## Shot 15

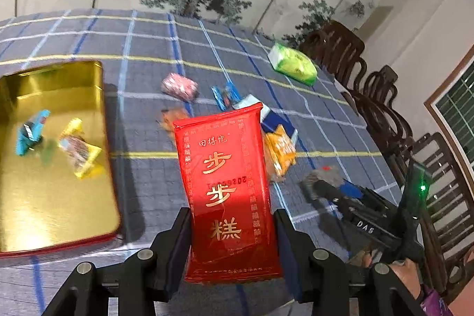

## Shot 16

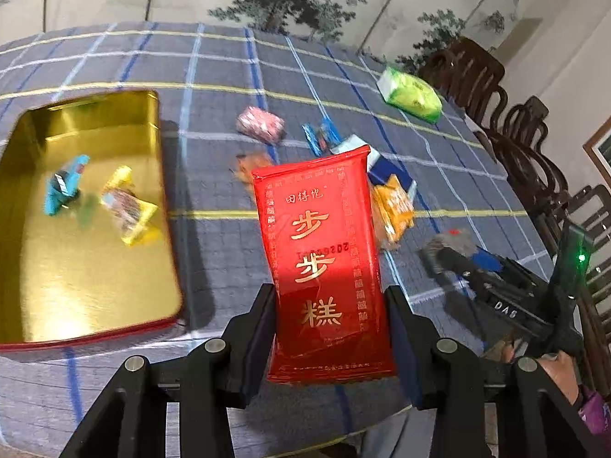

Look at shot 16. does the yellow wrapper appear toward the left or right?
left
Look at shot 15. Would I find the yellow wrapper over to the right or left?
left
